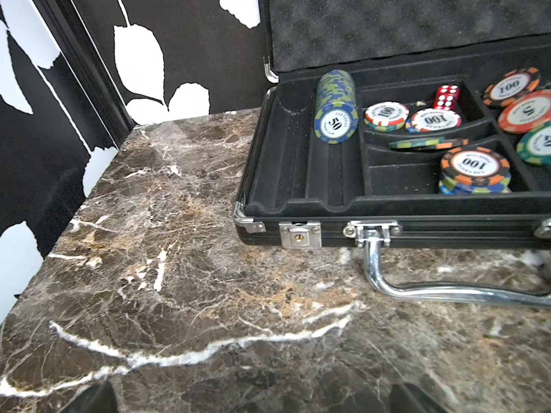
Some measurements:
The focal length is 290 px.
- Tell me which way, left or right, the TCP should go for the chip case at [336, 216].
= right
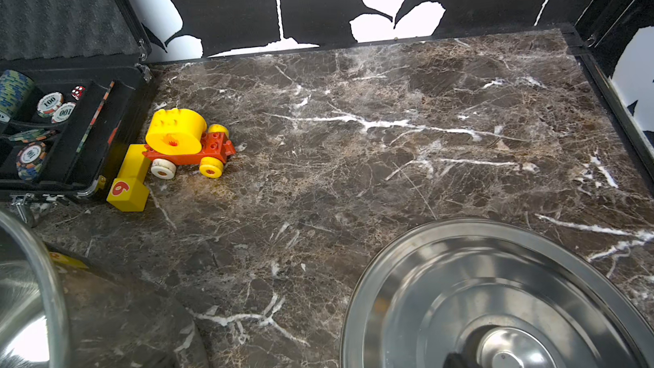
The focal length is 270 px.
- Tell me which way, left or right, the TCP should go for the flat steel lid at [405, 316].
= right
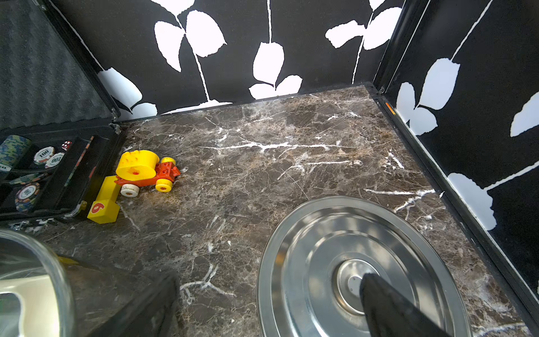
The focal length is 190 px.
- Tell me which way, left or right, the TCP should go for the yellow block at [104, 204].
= left
